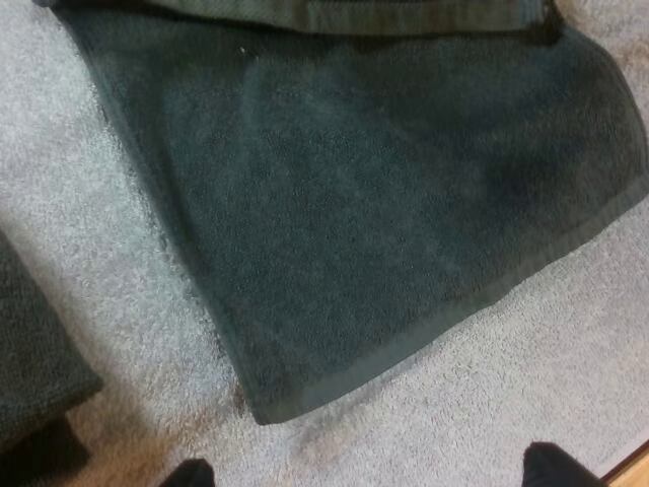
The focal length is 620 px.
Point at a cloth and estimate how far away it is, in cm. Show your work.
Position in the image: (350, 203)
Opposite edges: (162, 218), (558, 22)
Size in pixels = √((558 - 162)² + (218 - 22)²) = 442 px
True size ≈ 25.4 cm
Depth = focal length × true size / size in pixels = 620 × 25.4 / 442 = 35.6 cm
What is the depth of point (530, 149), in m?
0.354
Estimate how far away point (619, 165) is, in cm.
36.7
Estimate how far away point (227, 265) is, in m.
0.309
